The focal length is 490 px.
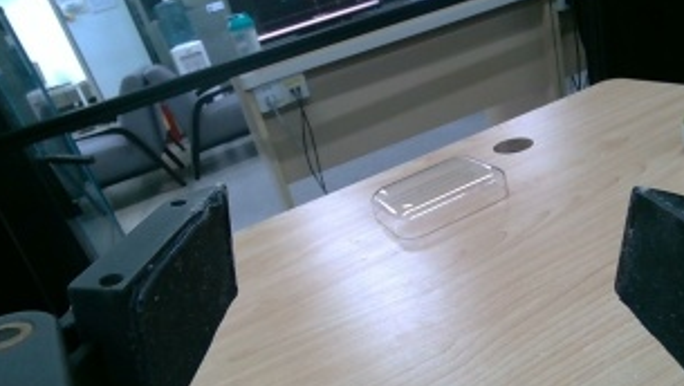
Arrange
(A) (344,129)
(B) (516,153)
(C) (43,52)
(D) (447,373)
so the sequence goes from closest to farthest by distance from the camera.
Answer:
(D) (447,373) → (B) (516,153) → (A) (344,129) → (C) (43,52)

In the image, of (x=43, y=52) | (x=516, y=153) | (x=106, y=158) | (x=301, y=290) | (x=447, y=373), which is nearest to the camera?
(x=447, y=373)

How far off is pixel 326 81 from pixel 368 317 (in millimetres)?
989

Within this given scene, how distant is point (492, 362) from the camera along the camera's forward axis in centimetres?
30.3

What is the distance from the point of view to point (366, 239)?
0.509 metres

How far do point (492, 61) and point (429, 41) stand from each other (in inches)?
8.18

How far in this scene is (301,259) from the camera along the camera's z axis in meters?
0.517

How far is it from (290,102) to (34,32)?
131.17 inches

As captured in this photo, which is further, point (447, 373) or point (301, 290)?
point (301, 290)

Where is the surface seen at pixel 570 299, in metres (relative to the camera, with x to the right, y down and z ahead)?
(0.162, 0.075, 0.331)

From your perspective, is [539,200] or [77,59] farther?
[77,59]

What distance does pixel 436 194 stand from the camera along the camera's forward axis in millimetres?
543

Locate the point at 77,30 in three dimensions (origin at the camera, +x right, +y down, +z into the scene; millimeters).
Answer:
(-1942, -1198, 3747)

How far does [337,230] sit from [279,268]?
0.081m

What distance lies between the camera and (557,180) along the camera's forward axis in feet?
1.627

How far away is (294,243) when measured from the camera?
55.6cm

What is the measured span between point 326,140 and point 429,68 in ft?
1.142

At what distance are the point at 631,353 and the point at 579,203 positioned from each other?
195mm

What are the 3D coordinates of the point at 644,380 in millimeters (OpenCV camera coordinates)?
(168, 104, 255)

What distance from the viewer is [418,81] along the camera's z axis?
135.4 cm

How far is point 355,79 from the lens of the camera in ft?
4.301

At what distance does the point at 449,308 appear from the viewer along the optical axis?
1.198 ft

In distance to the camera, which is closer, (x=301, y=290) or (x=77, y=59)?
(x=301, y=290)
